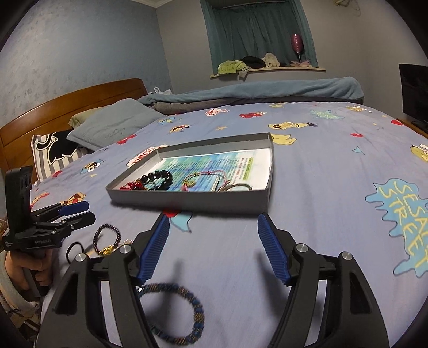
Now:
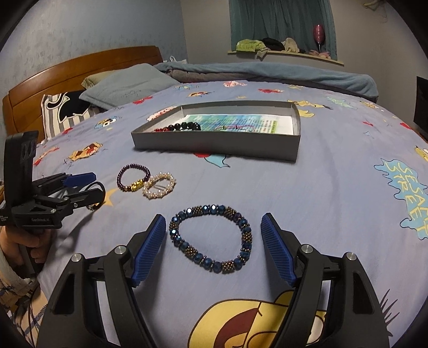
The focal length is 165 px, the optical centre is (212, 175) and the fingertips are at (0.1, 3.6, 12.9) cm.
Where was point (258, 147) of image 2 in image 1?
[224, 204]
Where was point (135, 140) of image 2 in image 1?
[111, 195]
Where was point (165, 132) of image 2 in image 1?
[135, 189]
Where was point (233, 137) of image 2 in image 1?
[195, 197]
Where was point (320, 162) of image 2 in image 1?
[297, 213]
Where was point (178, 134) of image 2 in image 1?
[146, 194]
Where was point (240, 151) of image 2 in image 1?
[206, 209]
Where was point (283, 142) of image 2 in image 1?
[249, 197]
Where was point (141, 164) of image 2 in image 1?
[114, 224]
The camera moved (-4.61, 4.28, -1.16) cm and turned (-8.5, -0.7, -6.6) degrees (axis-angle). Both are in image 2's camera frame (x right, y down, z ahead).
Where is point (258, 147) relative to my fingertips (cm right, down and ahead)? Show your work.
Same point in image 1: (224, 204)
Lens distortion: too large to triangulate
Estimated depth ~ 19.8 cm
Right of the camera ~ 5.8 cm
Down from the camera ~ -3.5 cm
From the fingertips = (right, down, depth) - fingertips = (5.8, -3.5, 19.8) - (0.1, 3.6, 12.9) = (5.7, -7.1, 6.9) cm
Between the fingers? no
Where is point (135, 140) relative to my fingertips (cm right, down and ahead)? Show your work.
Same point in image 1: (111, 195)
Lens distortion: too large to triangulate
Estimated depth ~ 28.8 cm
Right of the camera ~ -14.7 cm
Down from the camera ~ -6.8 cm
From the fingertips = (right, down, depth) - fingertips = (-14.7, -6.8, 28.8) - (0.1, 3.6, 12.9) = (-14.8, -10.4, 15.9) cm
Between the fingers? no
